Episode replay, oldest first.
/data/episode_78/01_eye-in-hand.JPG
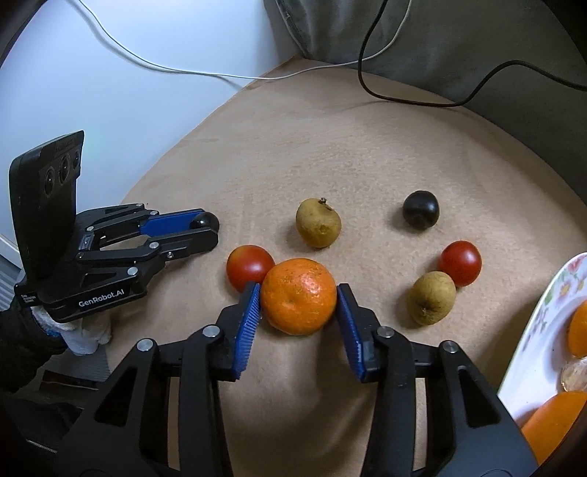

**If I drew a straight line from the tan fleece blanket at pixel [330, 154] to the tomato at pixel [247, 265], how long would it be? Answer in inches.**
Around 4.3 inches.

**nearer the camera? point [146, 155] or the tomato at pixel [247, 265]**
The tomato at pixel [247, 265] sits closer.

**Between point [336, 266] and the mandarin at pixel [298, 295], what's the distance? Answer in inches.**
Somewhere around 1.5 inches.

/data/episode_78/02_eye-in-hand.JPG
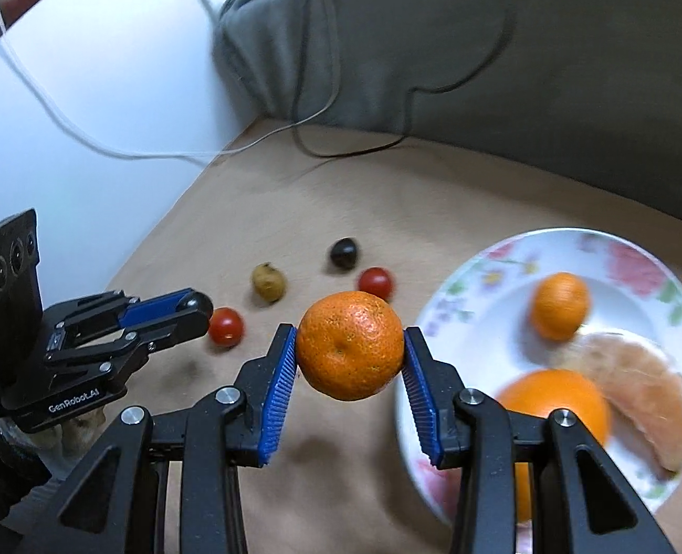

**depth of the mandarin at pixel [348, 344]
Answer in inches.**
Approximately 4.0 inches.

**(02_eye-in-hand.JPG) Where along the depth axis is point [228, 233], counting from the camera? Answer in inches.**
Maybe 12.9 inches.

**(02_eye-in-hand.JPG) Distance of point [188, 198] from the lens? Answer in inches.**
Somewhere near 16.1 inches.

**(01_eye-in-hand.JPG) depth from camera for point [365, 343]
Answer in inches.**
Maybe 2.8 inches.

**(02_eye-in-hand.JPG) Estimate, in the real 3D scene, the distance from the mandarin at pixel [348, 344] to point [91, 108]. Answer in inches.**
It comes to 16.7 inches.

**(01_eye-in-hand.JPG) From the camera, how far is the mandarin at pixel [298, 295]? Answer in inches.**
Approximately 4.0 inches.

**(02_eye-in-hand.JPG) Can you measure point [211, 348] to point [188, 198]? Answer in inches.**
approx 10.1 inches

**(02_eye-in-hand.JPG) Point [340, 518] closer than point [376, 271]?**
yes

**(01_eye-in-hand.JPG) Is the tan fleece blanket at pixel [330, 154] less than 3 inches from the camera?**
no

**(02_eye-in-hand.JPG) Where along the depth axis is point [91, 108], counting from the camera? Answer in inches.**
Approximately 10.7 inches.

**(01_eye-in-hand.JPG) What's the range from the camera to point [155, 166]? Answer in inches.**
Point [155, 166] sits about 10.8 inches away.

